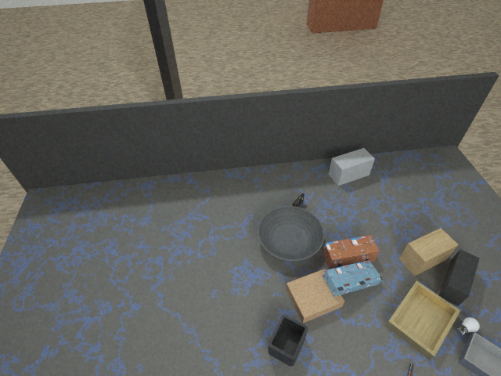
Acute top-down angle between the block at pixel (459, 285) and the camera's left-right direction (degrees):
55
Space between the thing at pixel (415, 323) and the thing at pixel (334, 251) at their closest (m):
0.098
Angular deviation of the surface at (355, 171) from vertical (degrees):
0
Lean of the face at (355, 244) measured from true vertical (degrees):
90
